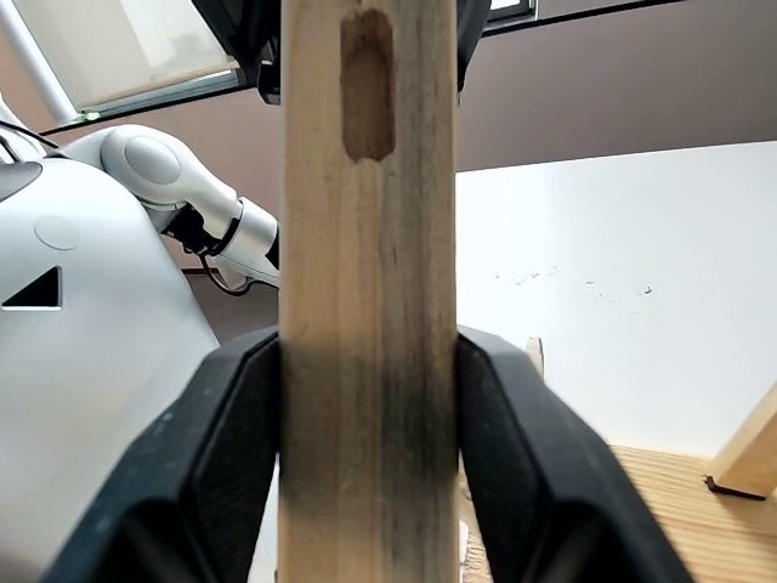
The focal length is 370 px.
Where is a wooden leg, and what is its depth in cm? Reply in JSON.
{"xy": [368, 290], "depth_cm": 8.4}
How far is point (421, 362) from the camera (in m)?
0.08
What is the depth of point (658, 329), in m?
0.42
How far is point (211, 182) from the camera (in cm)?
37.7
